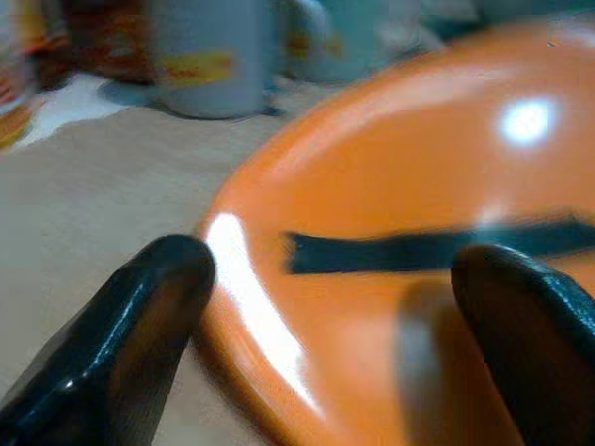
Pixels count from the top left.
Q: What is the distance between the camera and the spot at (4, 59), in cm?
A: Roughly 19.9 cm.
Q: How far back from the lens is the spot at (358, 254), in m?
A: Roughly 0.120 m.
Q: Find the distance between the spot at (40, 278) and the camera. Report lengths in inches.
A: Roughly 5.1 in.
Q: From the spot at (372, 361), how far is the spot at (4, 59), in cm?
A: Roughly 22.5 cm.
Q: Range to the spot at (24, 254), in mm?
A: Roughly 137 mm.
